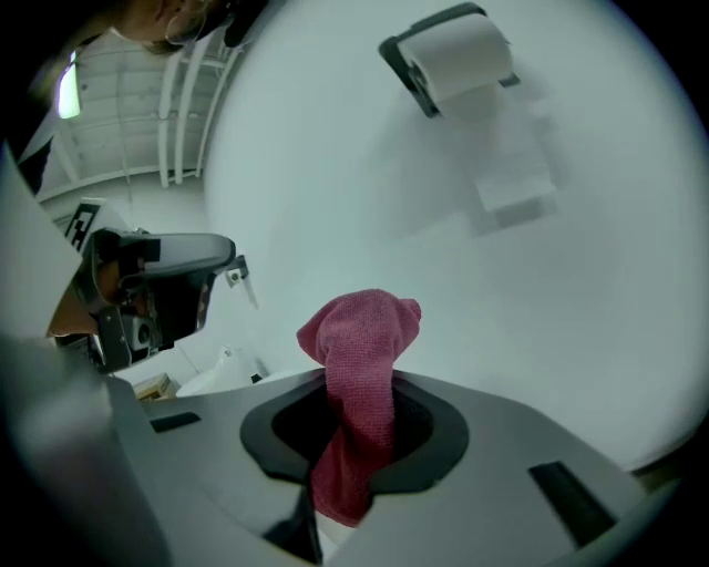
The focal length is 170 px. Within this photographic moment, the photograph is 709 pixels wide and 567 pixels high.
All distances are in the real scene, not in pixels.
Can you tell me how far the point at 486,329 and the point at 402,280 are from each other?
16.4cm

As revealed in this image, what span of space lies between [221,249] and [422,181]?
0.28 m

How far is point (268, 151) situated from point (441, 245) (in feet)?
2.09

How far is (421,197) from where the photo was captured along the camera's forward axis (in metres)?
0.24

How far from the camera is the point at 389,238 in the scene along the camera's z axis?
0.29 metres

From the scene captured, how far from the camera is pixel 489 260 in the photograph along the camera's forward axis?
0.663ft

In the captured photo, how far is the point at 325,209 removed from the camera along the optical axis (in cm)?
36.7

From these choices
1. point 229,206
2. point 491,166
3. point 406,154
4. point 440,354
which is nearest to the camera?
point 491,166

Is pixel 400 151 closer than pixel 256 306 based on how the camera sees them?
Yes

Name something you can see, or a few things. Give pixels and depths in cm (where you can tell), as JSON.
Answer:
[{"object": "bare wall", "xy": [332, 166], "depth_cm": 32.0}, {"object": "cloth", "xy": [360, 354], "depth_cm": 8.1}, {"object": "paper roll", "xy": [460, 55]}]

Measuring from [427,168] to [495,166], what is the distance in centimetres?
10.1

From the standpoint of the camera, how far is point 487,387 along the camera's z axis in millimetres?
232

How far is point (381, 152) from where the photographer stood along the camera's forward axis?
0.820 feet

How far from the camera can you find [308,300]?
0.51 meters

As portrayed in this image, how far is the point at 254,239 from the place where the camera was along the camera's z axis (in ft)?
2.19

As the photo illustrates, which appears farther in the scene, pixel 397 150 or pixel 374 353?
pixel 397 150

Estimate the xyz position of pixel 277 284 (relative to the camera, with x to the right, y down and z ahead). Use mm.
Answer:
(-310, -4, 617)

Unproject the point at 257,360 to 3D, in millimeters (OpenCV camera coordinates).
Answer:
(-860, 655, 1254)
